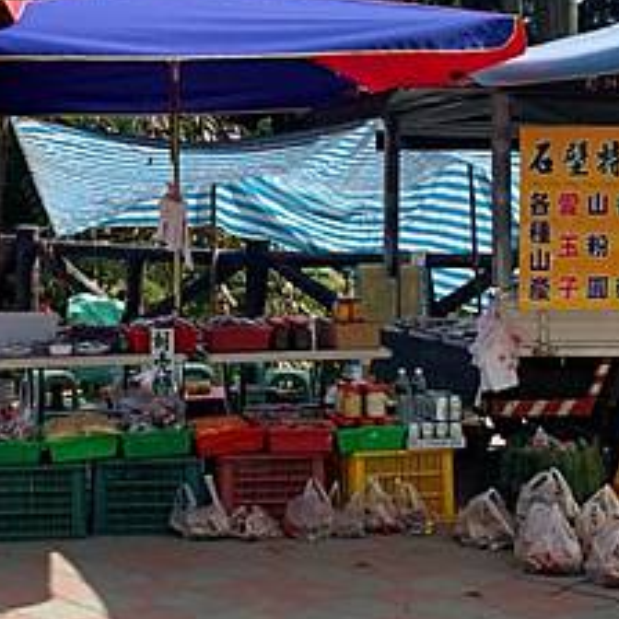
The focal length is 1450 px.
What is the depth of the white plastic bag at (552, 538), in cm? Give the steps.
Opposite edges: (548, 502), (548, 575)
True size ≈ 28.1 cm
Size in the image = 575 - 502 = 73 px
Distance from the camera = focal length × true size / size in the image = 1450 × 28.1 / 73 = 558.2 cm
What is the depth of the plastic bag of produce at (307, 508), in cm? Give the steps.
Opposite edges: (312, 477), (312, 539)
True size ≈ 26.7 cm
Size in the image = 539 - 477 = 62 px
Distance from the camera = focal length × true size / size in the image = 1450 × 26.7 / 62 = 624.4 cm
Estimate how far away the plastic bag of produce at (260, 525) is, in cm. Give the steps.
Opposite edges: (232, 531), (284, 531)
True size ≈ 22.1 cm
Size in the image = 284 - 232 = 52 px
Distance from the camera = focal length × true size / size in the image = 1450 × 22.1 / 52 = 616.3 cm
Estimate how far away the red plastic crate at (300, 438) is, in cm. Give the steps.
Opposite edges: (267, 438), (333, 438)
True size ≈ 28.5 cm
Size in the image = 333 - 267 = 66 px
Distance from the camera = focal length × true size / size in the image = 1450 × 28.5 / 66 = 626.1 cm
